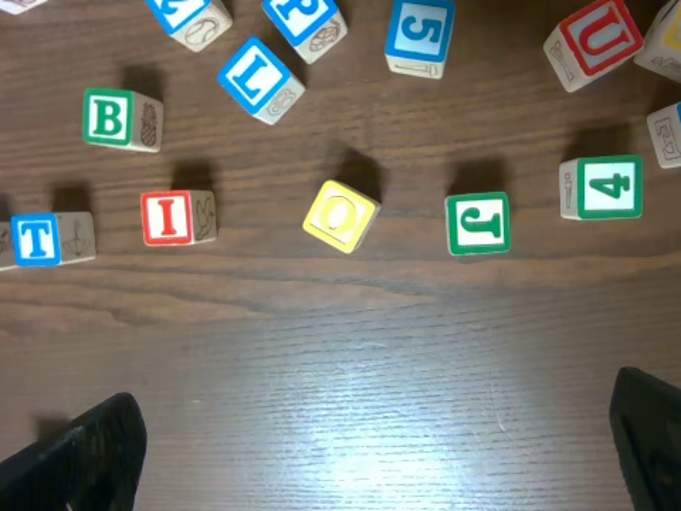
Taking horizontal pixel position as a number rising toward the right, does the yellow-faced cube at (344, 210) score lower than the green-faced cube at (602, 183)? yes
If this photo were printed on thin paper and viewed through the back against a light, would the yellow-faced cube at (344, 210) appear to the right or left of the green-faced cube at (602, 183)? right
